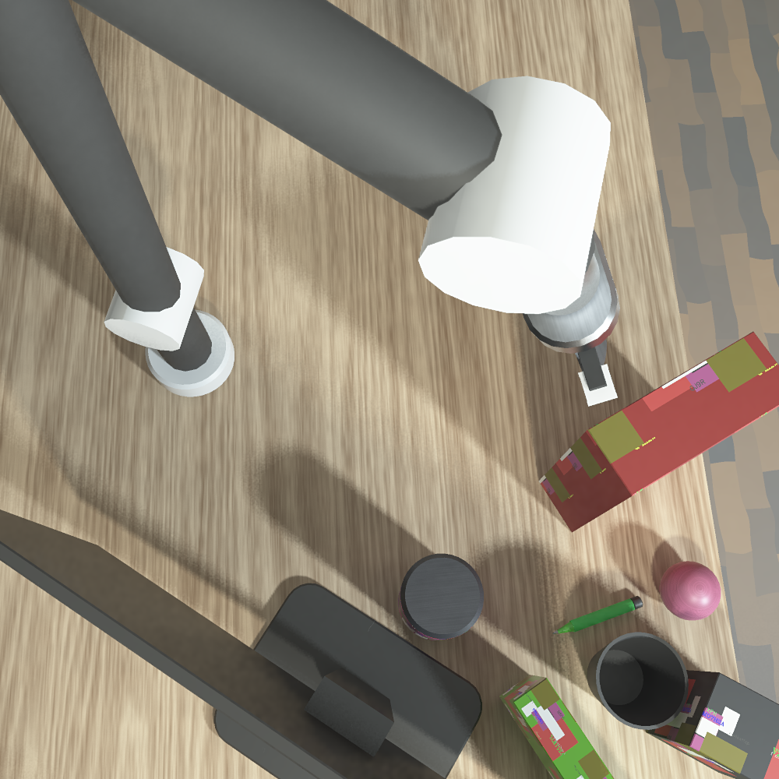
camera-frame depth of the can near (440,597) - 0.75 meters
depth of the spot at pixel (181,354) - 0.84 meters
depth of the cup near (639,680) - 0.84 meters
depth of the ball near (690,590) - 0.81 meters
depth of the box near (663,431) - 0.68 meters
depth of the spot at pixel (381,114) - 0.33 meters
